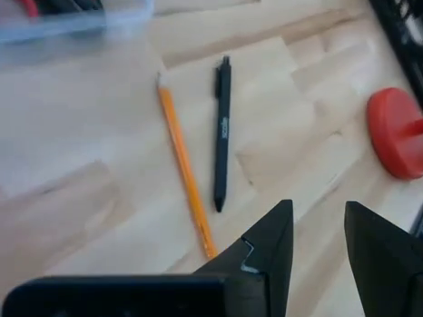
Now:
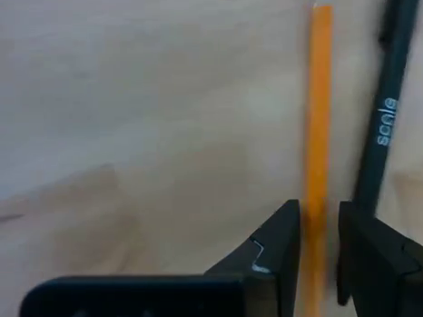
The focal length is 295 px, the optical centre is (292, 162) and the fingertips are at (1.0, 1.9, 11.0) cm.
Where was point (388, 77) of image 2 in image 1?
[222, 111]
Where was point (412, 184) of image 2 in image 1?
[243, 156]
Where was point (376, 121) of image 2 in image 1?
[220, 128]
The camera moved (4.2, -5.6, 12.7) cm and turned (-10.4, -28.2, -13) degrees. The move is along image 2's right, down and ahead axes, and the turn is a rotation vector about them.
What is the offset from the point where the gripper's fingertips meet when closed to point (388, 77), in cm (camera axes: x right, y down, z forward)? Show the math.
In image 1: (222, 111)
Lens distortion: small
With the camera's turn undone = (222, 111) rotated by (10.4, 28.2, 13) degrees = (391, 53)
Parallax in y = 53 - 77 = -24 px
Pixels from centre = 53 - 162 = -109 px
Depth = (focal length · move down - pixels from centre · move ahead) / parallax = (295 · (-5.6) - (-109) · 12.7) / (-24) = (-1652 - (-1384.3)) / (-24) = -267.7 / (-24) = 11.2 cm
Right of the camera = (x - centre x) · depth / focal length = (388 - 292) · 11.2 / 295 = 3.6 cm
Down from the camera = (y - centre y) · depth / focal length = (77 - 162) · 11.2 / 295 = -3.2 cm
From the fingertips = (right, down, depth) - fingertips = (3.6, -3.2, 11.2) - (1.0, 1.9, 11.0) = (2.6, -5.1, 0.2) cm
Between the fingers? no
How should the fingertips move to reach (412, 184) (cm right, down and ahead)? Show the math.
In image 1: (243, 156)
Lens distortion: small
With the camera's turn undone = (243, 156) rotated by (10.4, 28.2, 13) degrees = (401, 105)
Parallax in y = 105 - 184 = -79 px
Pixels from centre = 105 - 162 = -57 px
Depth = (focal length · move down - pixels from centre · move ahead) / parallax = (295 · (-5.6) - (-57) · 12.7) / (-79) = (-1652 - (-723.9)) / (-79) = -928.1 / (-79) = 11.7 cm
Right of the camera = (x - centre x) · depth / focal length = (412 - 292) · 11.7 / 295 = 4.8 cm
Down from the camera = (y - centre y) · depth / focal length = (184 - 162) · 11.7 / 295 = 0.9 cm
From the fingertips = (right, down, depth) - fingertips = (4.8, 0.9, 11.7) - (1.0, 1.9, 11.0) = (3.8, -1.0, 0.7) cm
Between the fingers? maybe
